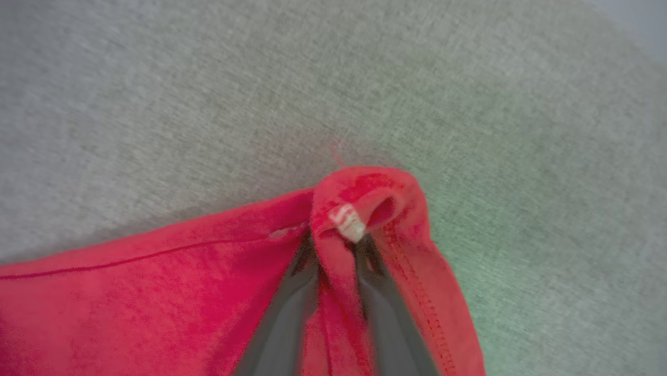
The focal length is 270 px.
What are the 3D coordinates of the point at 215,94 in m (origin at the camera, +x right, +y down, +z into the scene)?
(-0.044, -0.035, 0.100)

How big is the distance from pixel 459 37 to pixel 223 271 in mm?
138

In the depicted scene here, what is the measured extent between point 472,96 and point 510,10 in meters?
0.045

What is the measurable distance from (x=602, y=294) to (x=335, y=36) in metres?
0.174

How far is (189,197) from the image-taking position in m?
0.104

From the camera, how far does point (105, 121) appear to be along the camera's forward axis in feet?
0.317

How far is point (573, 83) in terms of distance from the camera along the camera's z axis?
121mm

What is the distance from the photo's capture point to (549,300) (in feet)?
0.400

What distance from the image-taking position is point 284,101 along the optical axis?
4.09 inches

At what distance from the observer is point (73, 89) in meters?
0.094

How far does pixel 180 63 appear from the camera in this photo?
0.097m

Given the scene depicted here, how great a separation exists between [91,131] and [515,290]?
0.187 metres

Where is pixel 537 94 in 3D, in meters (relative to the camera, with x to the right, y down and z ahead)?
(0.092, -0.042, 0.118)

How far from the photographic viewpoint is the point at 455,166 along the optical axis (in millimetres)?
113
